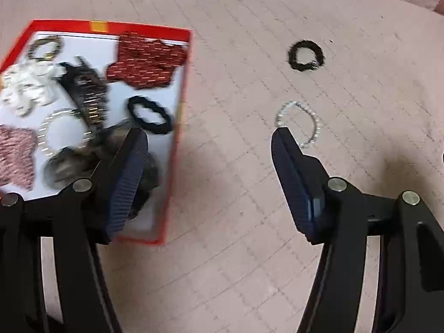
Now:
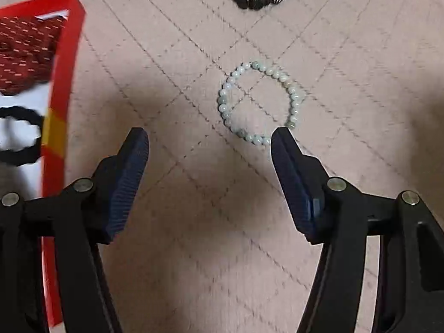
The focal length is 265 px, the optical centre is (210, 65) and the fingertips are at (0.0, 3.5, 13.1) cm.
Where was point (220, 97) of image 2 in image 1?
[277, 117]
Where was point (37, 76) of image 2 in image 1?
[164, 82]
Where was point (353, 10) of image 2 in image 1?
[359, 81]
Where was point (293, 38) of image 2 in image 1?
[320, 92]
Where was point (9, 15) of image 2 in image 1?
[136, 31]
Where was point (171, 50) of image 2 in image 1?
[250, 85]
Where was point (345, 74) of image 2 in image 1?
[348, 118]
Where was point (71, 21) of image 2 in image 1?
[189, 51]
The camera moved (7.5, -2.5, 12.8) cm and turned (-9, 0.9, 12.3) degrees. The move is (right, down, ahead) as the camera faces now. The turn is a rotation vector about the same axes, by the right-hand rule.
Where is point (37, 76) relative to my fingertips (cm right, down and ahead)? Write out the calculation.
Match in image 1: (164, 82)
Lens distortion: too large to triangulate
Estimated depth ≈ 16.6 cm
Right of the camera ≈ -12.8 cm
Down from the camera ≈ 0.8 cm
From the fingertips = (right, down, depth) − fingertips = (-12.8, 0.8, 16.6) − (0.0, 3.5, 13.1) = (-12.8, -2.7, 3.5) cm
Is that point where the fingertips would close? no
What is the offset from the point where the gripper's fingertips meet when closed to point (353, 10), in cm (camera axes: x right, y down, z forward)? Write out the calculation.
Match in image 1: (359, 81)
Lens distortion: too large to triangulate
Estimated depth ≈ 21.9 cm
Right of the camera ≈ 13.4 cm
Down from the camera ≈ -5.2 cm
From the fingertips = (right, down, depth) − fingertips = (13.4, -5.2, 21.9) − (0.0, 3.5, 13.1) = (13.4, -8.7, 8.8) cm
Is that point where the fingertips would close? no
